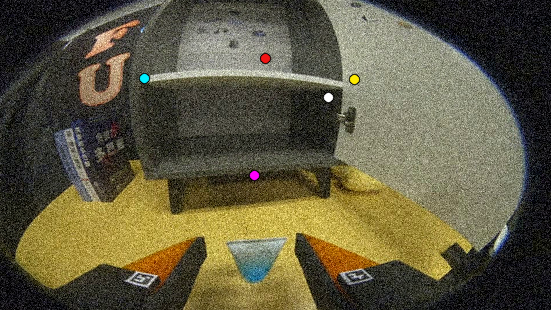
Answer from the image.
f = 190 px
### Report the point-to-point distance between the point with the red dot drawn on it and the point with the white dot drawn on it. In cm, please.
Looks like 26.7 cm.

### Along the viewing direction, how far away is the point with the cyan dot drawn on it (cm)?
Maybe 25.7 cm.

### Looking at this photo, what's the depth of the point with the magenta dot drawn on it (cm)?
I'd say 56.0 cm.

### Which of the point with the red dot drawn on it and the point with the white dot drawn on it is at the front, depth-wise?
The point with the white dot drawn on it.

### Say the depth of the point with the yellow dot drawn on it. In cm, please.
Approximately 34.4 cm.

